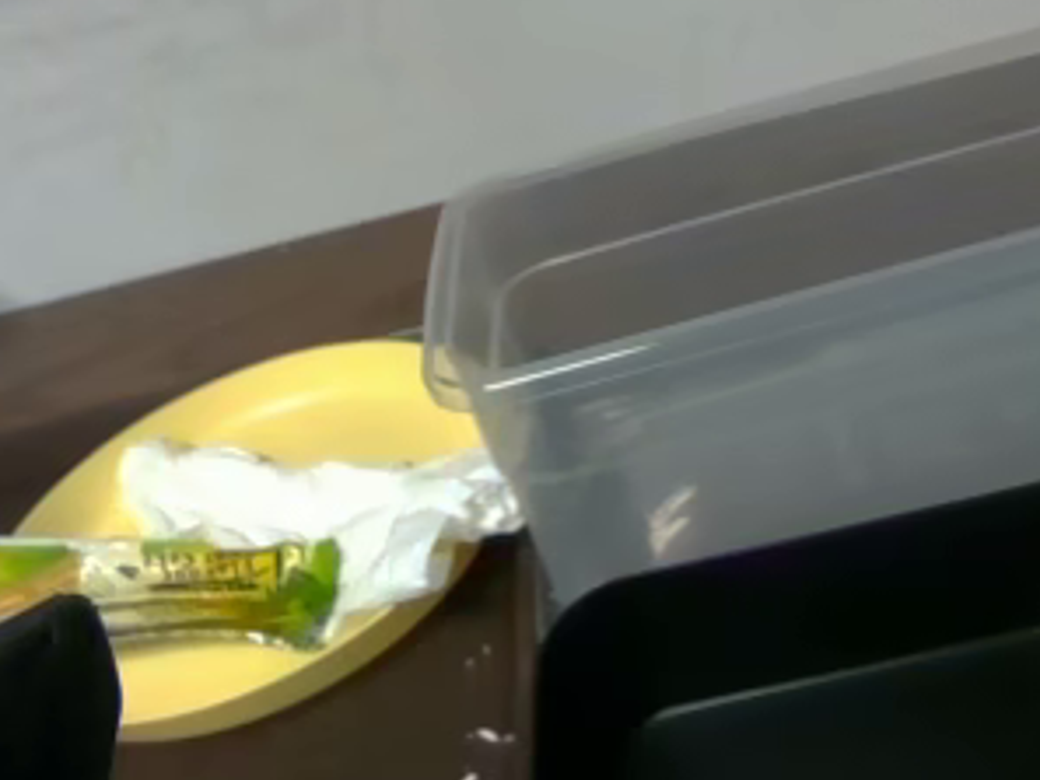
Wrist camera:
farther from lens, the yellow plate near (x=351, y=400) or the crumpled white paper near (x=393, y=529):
The yellow plate.
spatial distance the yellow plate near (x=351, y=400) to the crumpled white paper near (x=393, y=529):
126 mm.
